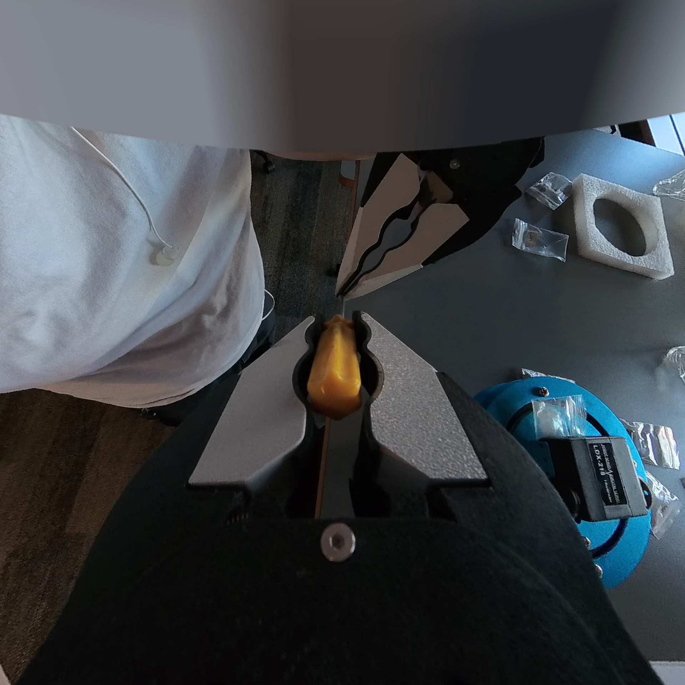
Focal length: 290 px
What's farther from the viewpoint: the point at (x=221, y=342) or the point at (x=575, y=477)?
Answer: It's the point at (x=221, y=342).
depth from camera for the point at (x=381, y=168)
Use metres.
Answer: 0.191 meters, roughly.
I want to know how far the point at (x=215, y=470) is from the camera. Use metres.
Answer: 0.066 meters from the camera.
